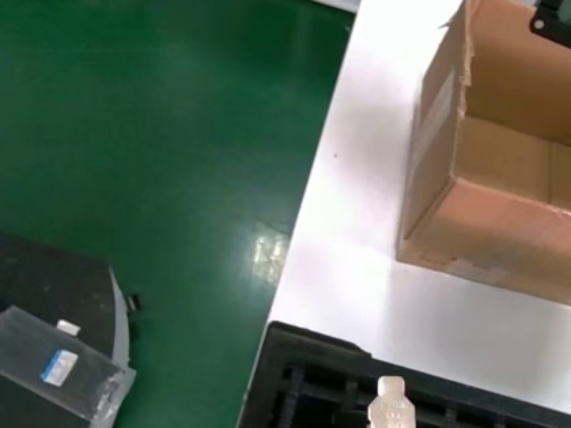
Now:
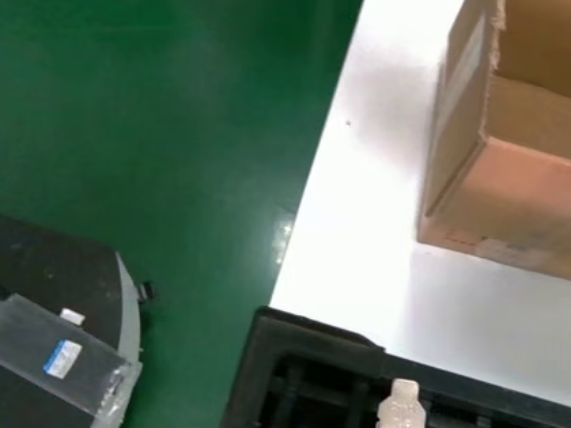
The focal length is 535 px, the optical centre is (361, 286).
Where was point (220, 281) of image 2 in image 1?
[205, 293]
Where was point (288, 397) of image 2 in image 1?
[292, 395]
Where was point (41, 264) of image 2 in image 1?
[37, 277]
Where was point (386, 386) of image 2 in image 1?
[373, 384]
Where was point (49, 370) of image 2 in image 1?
[46, 378]
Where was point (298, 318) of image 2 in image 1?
[301, 330]
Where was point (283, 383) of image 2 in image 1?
[288, 384]
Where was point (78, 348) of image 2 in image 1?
[74, 357]
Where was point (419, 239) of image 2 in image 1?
[398, 259]
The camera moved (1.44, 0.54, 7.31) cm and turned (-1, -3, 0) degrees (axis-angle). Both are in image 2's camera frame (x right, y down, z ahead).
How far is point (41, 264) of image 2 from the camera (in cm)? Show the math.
Same point in image 1: (37, 277)
Lens distortion: small
Without the rotation = (37, 277) rotated by (1, 3, 0) degrees = (74, 268)
Parallax in x = 74 - 41 = 33 px
Pixels from centre = 74 - 361 = -287 px
Depth = (focal length * move right - pixels from centre * move ahead) / parallax = (535 * 1.44 - (-287) * 7.31) / 33 = (770.4 - (-2097.97)) / 33 = 2868.37 / 33 = 86.9 cm
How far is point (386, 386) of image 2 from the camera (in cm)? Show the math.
Same point in image 1: (373, 384)
Lens distortion: small
Without the rotation = (373, 384) rotated by (1, 3, 0) degrees = (401, 375)
Parallax in x = 401 - 386 = 15 px
Pixels from centre = 401 - 361 = 40 px
Depth = (focal length * move right - pixels from centre * move ahead) / parallax = (535 * 1.44 - 40 * 7.31) / 15 = (770.4 - 292.4) / 15 = 478 / 15 = 31.9 cm
